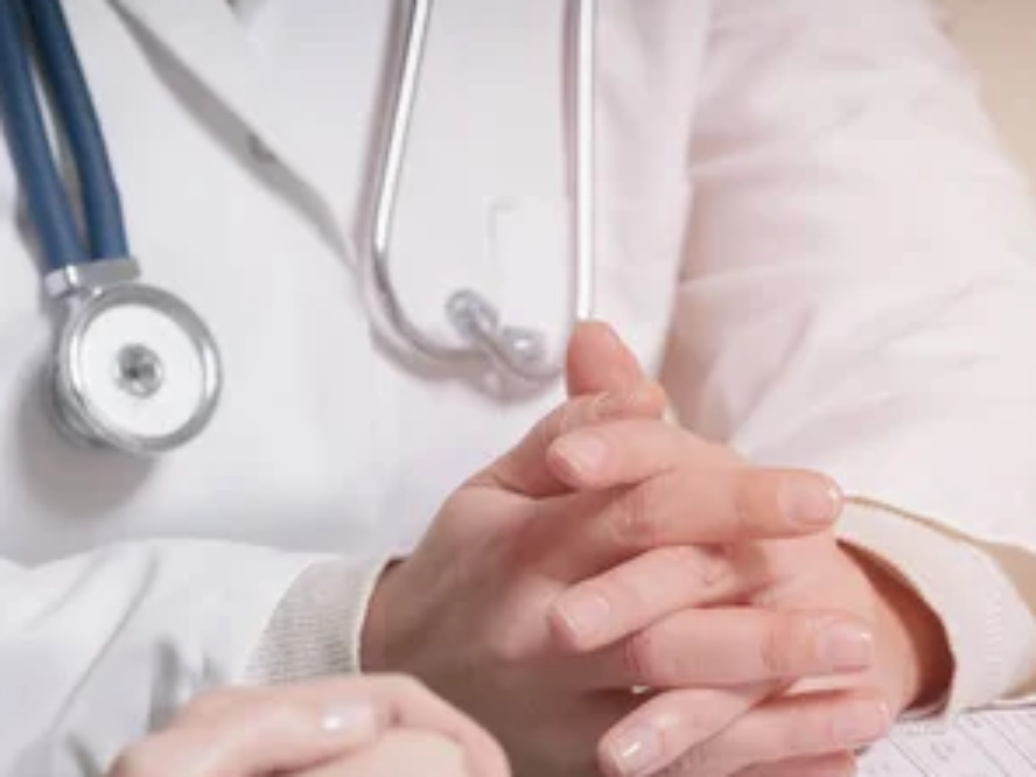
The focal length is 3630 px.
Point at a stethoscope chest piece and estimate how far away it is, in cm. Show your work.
Position in the image: (131, 362)
Opposite edges: (75, 267), (176, 446)
Apparent size = √((176 - 75)² + (446 - 267)²) = 206 px
Real size ≈ 5.0 cm
Depth = focal length · real size / apparent size = 3630 · 5.0 / 206 = 88.1 cm
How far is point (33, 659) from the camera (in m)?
0.821
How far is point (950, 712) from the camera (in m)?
0.859
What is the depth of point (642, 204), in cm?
104.8
